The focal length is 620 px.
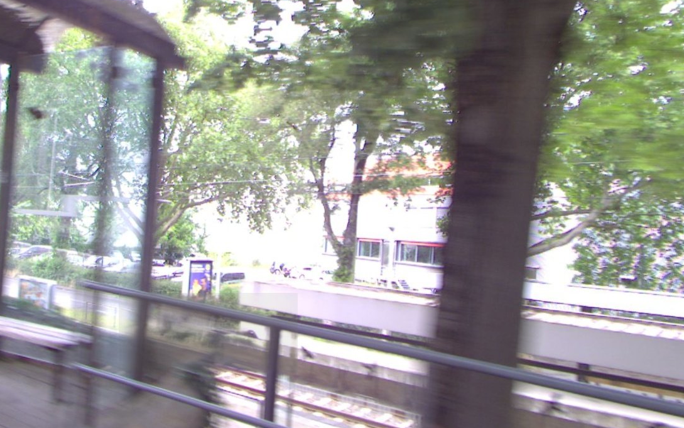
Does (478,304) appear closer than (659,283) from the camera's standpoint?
Yes

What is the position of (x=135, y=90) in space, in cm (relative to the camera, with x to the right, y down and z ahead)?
(-419, -241, 1221)

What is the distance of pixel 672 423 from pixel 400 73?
14.9 m

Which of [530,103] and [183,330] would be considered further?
[183,330]

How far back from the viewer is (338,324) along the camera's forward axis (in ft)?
30.8

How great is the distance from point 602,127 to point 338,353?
13.9 meters

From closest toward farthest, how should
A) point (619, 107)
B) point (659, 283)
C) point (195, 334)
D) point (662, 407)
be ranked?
point (619, 107) → point (662, 407) → point (195, 334) → point (659, 283)

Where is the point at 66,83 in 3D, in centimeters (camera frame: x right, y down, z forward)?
(-1484, -679, 3195)

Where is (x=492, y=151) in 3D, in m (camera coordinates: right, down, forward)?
(0.75, -0.31, 3.29)

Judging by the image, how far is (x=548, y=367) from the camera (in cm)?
797

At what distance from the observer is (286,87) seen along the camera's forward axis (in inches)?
368

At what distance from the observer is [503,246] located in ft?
10.7

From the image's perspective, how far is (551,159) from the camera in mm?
3384

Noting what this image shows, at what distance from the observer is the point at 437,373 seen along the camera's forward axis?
18.2 m

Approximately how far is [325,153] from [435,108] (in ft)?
64.3

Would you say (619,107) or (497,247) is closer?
(497,247)

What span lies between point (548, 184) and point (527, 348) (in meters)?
0.82

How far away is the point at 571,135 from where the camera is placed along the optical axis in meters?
6.61

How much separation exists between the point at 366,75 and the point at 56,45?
328 cm

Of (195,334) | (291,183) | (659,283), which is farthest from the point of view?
(291,183)

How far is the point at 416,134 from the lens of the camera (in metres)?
7.37

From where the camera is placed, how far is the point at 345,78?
2.80 metres

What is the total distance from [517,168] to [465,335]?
854mm
